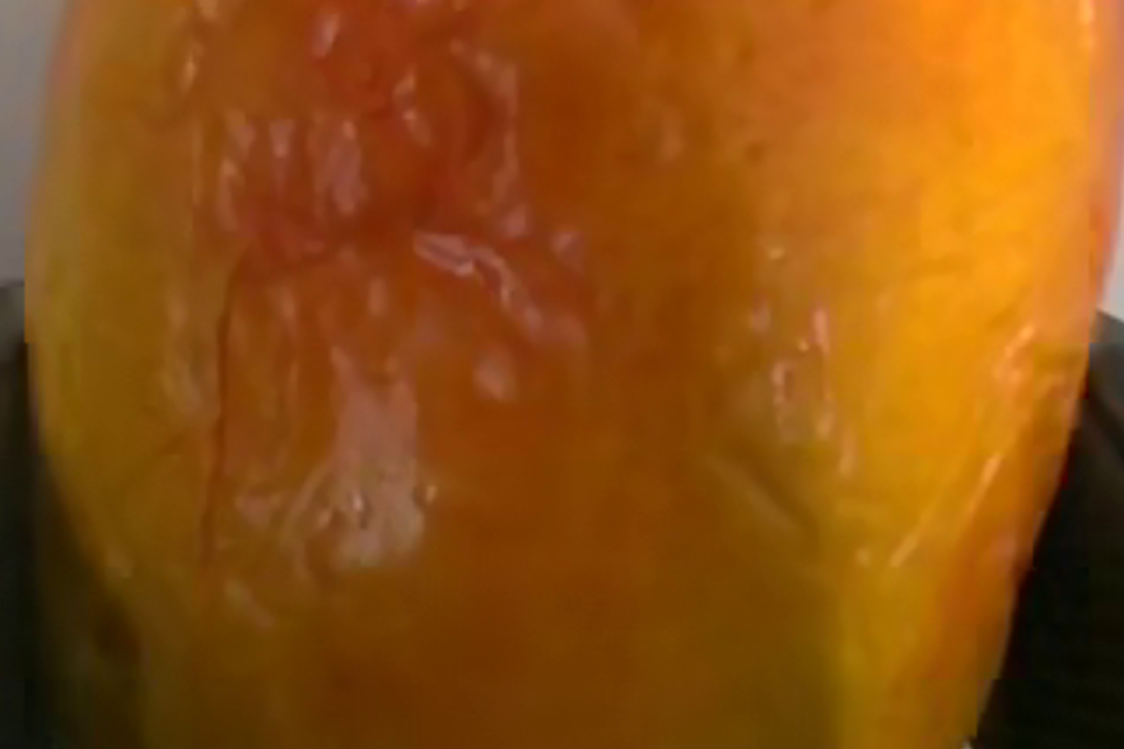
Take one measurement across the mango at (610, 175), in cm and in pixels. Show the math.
True span: about 5.1 cm
Endpoints: (40, 175), (1118, 175)
Span in pixels = 1118 - 40 = 1078 px
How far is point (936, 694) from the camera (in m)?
0.06
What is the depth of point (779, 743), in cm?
5.9
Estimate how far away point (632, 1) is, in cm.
5.8
